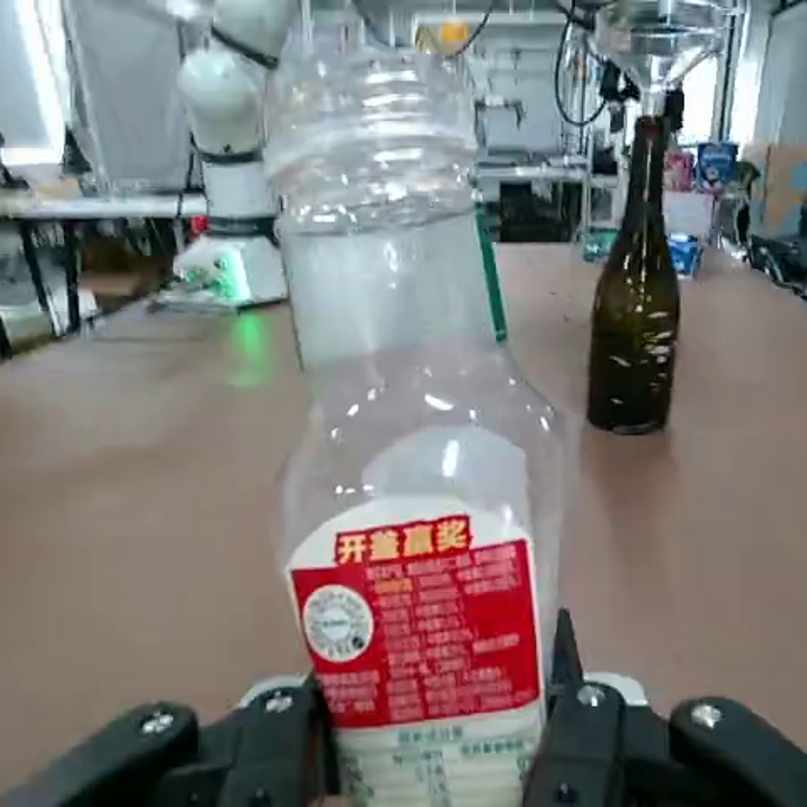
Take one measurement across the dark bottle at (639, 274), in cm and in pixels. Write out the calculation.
Real span ≈ 29.2 cm
Edges: (624, 432), (656, 116)
Apparent span = sqrt((656 - 624)^2 + (432 - 116)^2) = 318 px
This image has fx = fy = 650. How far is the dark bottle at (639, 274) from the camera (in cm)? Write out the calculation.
Distance from the camera = focal length * real span / apparent span = 650 * 29.2 / 318 = 59.7 cm
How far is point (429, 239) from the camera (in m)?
0.115
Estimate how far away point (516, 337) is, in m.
0.960
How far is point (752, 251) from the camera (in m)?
1.516
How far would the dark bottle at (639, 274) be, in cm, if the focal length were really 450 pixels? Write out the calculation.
Distance from the camera = focal length * real span / apparent span = 450 * 29.2 / 318 = 41.3 cm
